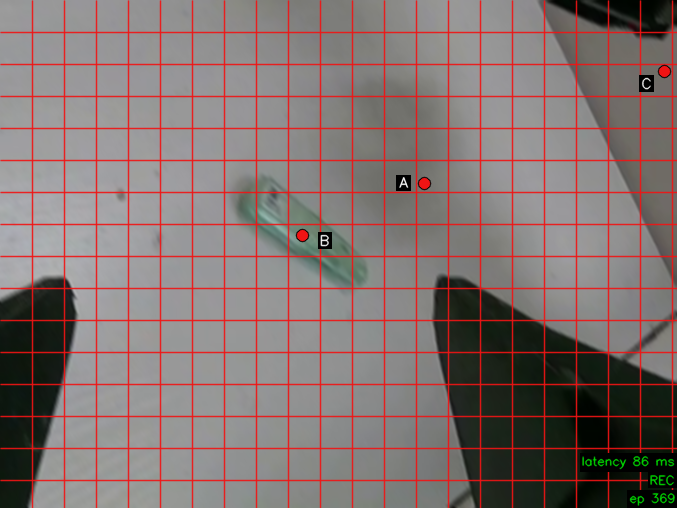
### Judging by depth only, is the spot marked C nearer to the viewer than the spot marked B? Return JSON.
{"answer": false}

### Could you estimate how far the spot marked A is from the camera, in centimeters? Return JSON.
{"answer_cm": 46.9}

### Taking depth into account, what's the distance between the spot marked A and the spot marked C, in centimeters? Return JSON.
{"answer_cm": 35.6}

